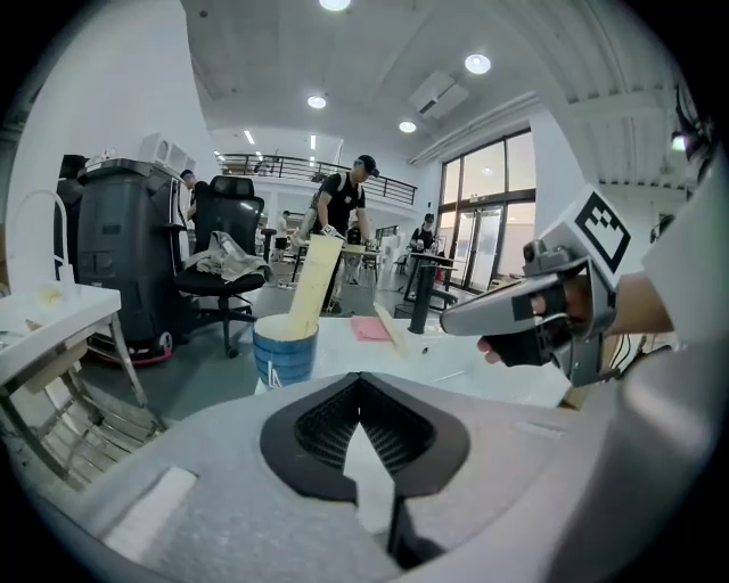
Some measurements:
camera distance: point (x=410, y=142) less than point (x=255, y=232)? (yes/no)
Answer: No
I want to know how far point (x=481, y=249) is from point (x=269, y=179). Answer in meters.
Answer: ~6.45 m
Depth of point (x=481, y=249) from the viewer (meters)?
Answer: ~4.00 m
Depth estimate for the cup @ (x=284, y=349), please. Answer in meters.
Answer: ~0.17 m
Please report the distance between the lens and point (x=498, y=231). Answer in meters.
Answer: ~3.50 m
